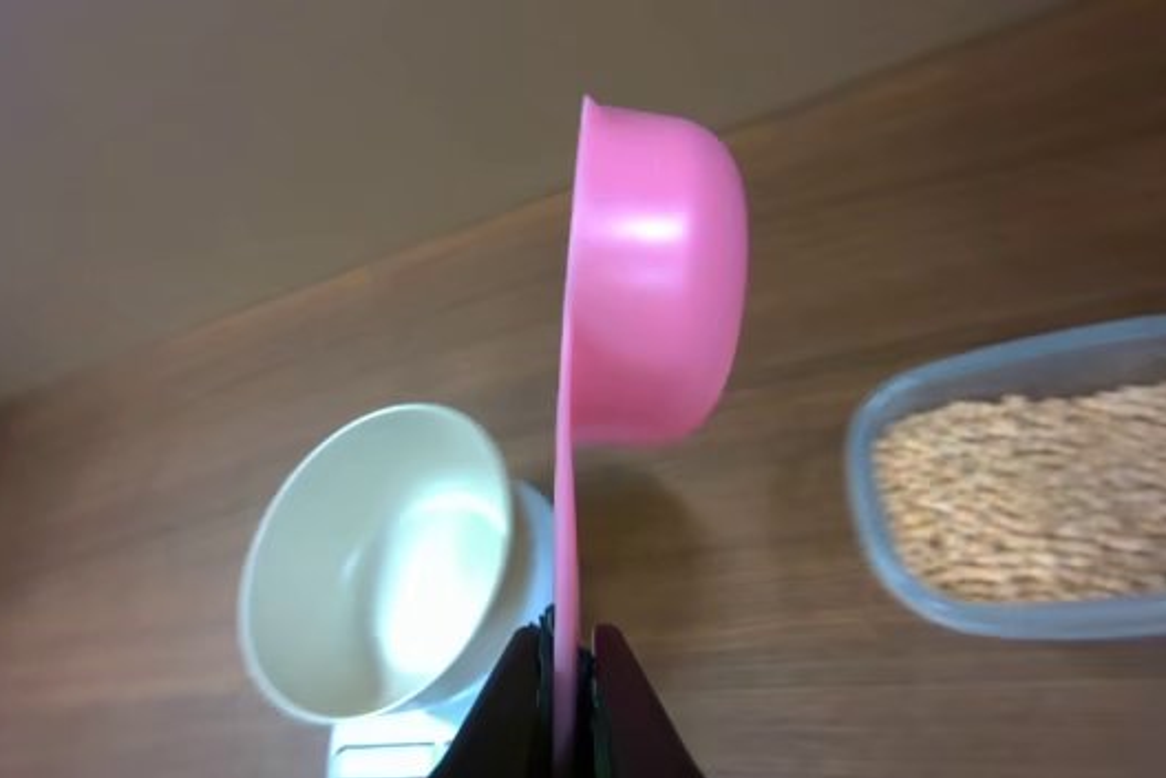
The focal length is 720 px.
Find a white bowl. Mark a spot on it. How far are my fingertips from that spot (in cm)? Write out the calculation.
Where the fingertips would meet: at (567, 659), depth ≈ 9.5 cm
White bowl: at (383, 544), depth ≈ 44.2 cm
Forward = object depth - fingertip depth = 44.2 - 9.5 = 34.7 cm
Right of the fingertips ≈ -11.4 cm
Down from the fingertips ≈ 5.7 cm
Distance = √(forward² + right² + down²) = √(34.7² + (-11.4)² + 5.7²) = 37.0 cm
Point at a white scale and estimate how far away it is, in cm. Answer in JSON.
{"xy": [387, 748], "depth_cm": 39.9}
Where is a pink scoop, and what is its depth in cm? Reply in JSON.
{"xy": [656, 250], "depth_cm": 11.8}
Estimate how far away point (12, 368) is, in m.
0.817
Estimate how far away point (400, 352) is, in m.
0.596
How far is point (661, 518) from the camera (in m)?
0.419
